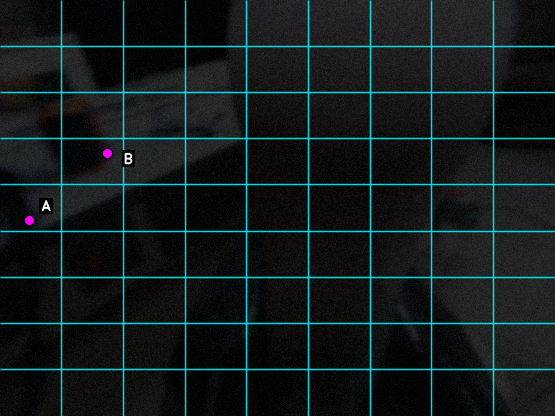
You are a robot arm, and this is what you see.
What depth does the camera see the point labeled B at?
50.5 cm

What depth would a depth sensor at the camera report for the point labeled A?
37.1 cm

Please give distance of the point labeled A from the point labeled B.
16.4 cm

